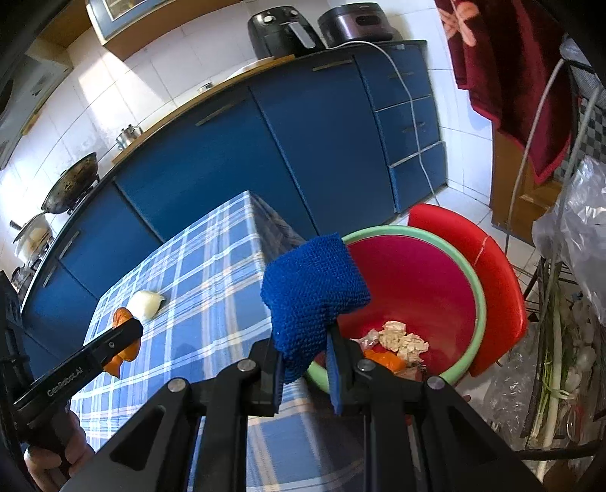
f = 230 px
- How far is point [484, 246] from where the picture was taken? Roughly is fine. Spell it out.
- Two hundred forty millimetres.
- Compute the norm of the vector from point [314, 366] to point [164, 341]. Roughly is fine. Spell it out.
- Two hundred millimetres.
- What's the camera's distance to point [411, 247]? Roughly is fine. Spell it out.
- Three hundred fifteen millimetres.
- Length of the straight line joining point [411, 247] and point [146, 168]? Roughly is fine. Spell it out.
- Six hundred sixty-nine millimetres.
- Could you estimate how far point [399, 99] is from the camera? Roughly is fine. Spell it out.
- Six hundred seventy-nine millimetres.
- What's the camera's distance to point [146, 168]? Roughly is fine. Spell it out.
- Four hundred ninety-nine millimetres.
